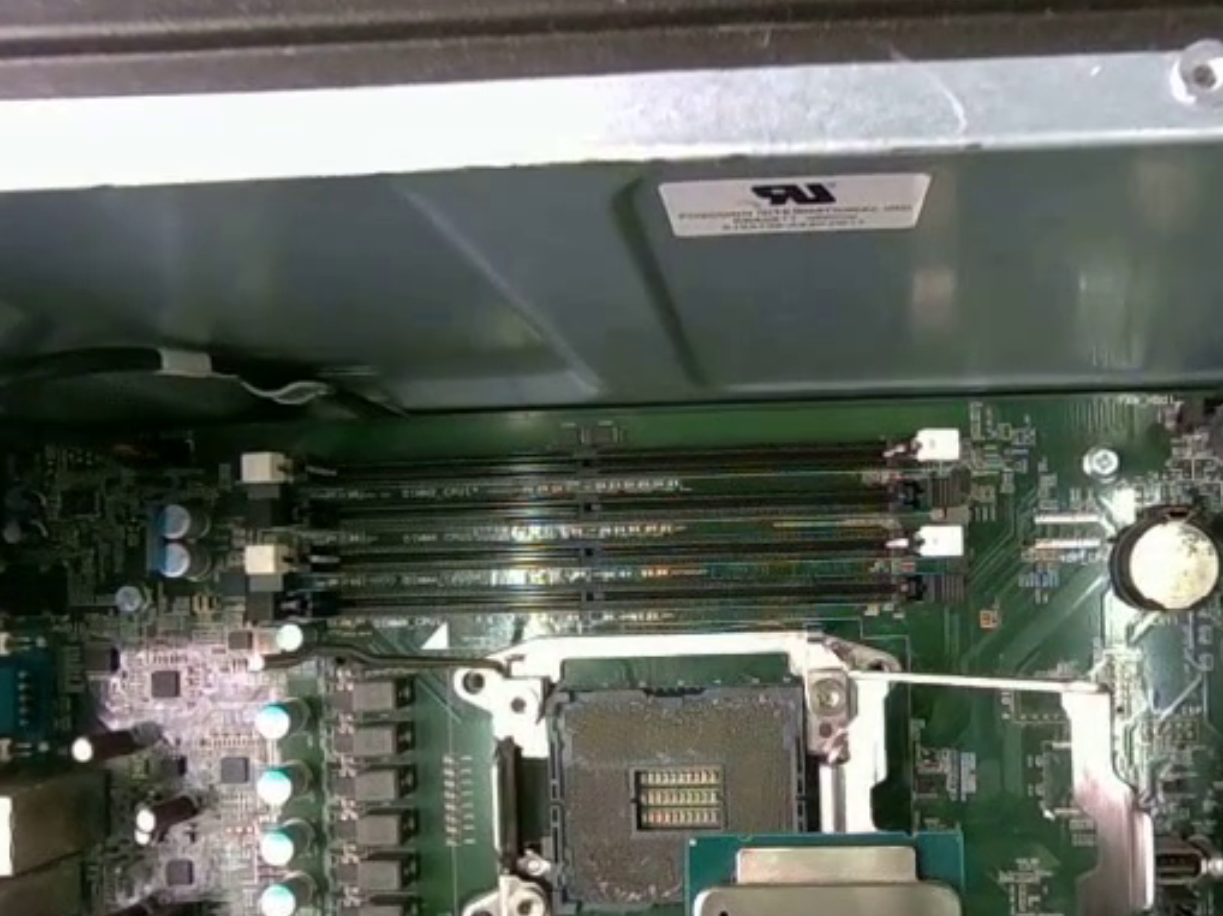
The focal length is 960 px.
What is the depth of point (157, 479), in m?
0.22
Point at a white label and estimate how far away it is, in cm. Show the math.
Location: (810, 203)
Endpoints: (667, 209), (924, 200)
Apparent size = sqrt((924 - 667)^2 + (209 - 200)^2) = 257 px
Actual size ≈ 3.0 cm
Distance from the camera = focal length * actual size / apparent size = 960 * 3.0 / 257 = 11.2 cm
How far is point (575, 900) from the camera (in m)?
0.22
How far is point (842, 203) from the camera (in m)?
0.11
